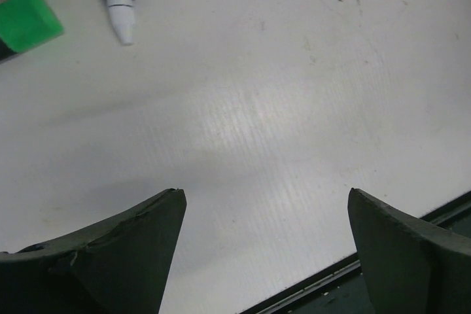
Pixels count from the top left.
Relative to the hand, does the teal cap seen at <23, 22> fall on the left or right?
Left.
Along the approach axis only, how far from the fingertips to the teal cap seen at <23, 22>?
9.3 cm.
